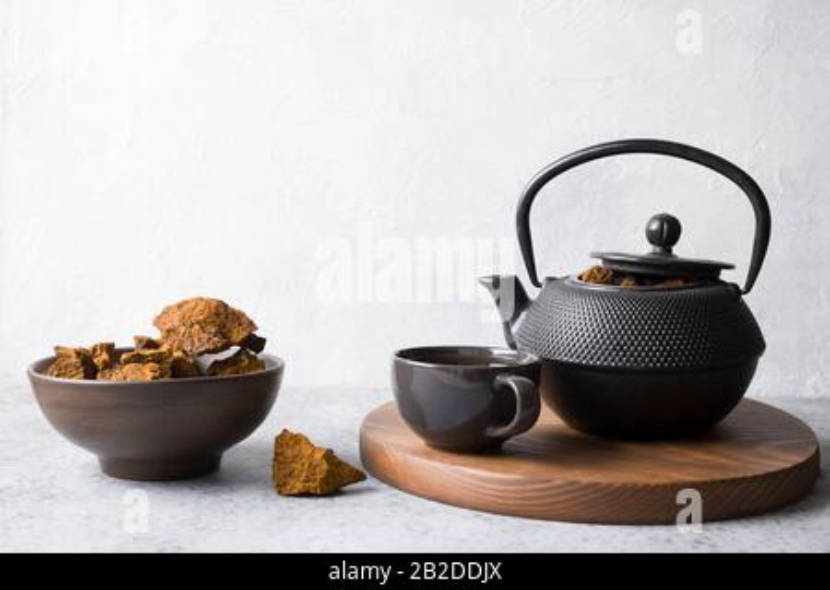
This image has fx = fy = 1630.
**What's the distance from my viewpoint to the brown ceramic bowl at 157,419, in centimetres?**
97.2 cm, roughly.

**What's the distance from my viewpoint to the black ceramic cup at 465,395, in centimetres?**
96.9 cm, roughly.

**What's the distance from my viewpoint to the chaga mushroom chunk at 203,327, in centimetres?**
102.0 cm, roughly.

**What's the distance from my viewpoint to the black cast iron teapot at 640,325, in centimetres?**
101.0 cm, roughly.

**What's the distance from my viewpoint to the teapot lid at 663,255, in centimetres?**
105.7 cm, roughly.

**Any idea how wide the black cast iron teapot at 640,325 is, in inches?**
Approximately 7.1 in.

